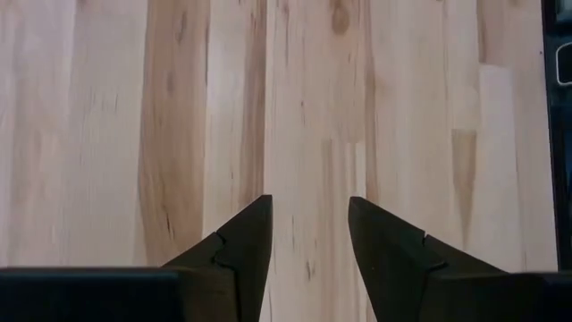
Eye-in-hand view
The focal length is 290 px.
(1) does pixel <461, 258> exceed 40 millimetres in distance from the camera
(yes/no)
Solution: Yes.
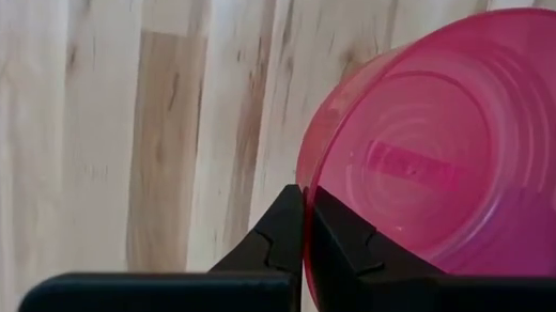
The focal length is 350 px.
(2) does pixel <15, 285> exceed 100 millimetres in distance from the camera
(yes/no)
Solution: Yes.
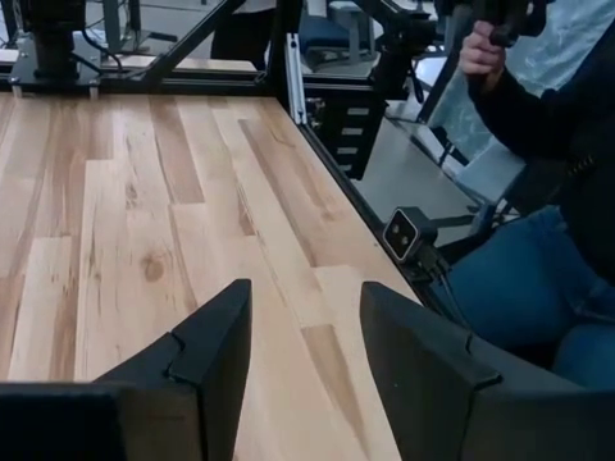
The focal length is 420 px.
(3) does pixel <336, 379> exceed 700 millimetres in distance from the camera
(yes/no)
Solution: No.
